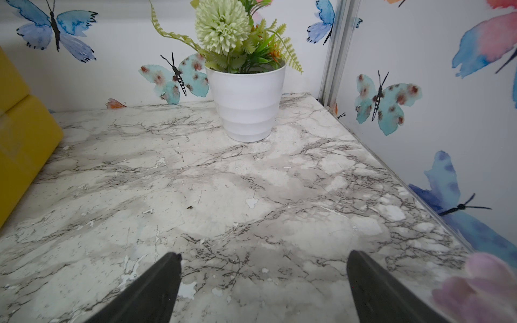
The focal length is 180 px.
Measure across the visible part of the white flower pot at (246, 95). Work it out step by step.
Actual span ≈ 10.9 cm
Edges: (245, 74), (248, 141)
Span in pixels = √((248 − 245)² + (141 − 74)²) = 67 px
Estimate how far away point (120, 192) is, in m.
0.243
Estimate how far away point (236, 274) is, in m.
0.172
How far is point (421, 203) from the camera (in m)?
0.234
